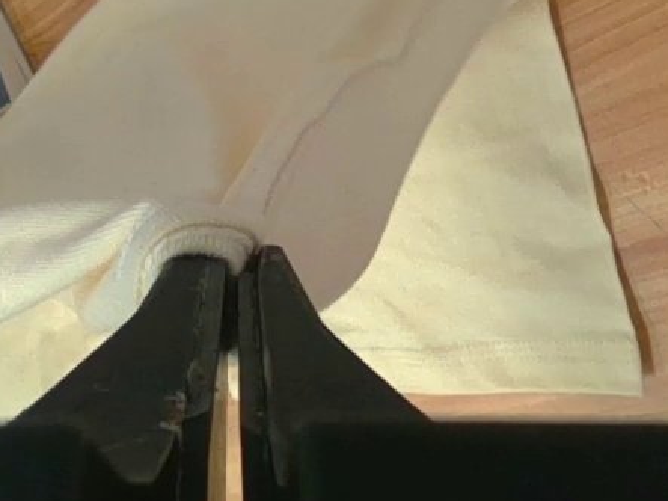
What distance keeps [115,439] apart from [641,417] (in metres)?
0.36

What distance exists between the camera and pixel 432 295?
1.393 ft

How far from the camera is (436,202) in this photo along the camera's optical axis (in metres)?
0.41

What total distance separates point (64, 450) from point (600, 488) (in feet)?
0.07

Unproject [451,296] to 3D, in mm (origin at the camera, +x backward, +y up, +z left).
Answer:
(-422, -18, -48)

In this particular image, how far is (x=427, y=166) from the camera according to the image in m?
0.41

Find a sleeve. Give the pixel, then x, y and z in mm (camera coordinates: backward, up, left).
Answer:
(468,218), at (-405, 14, -53)

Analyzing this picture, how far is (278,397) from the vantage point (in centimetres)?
8.8

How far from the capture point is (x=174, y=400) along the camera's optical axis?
0.285ft

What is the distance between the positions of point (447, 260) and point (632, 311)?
0.244ft

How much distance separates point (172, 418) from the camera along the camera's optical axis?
0.271 feet

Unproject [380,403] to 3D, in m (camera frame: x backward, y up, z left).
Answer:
(-0.088, -0.013, -0.004)

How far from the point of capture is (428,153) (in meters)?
0.40

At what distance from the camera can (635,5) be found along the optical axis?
13.71 inches

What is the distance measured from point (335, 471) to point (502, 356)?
39.2 centimetres
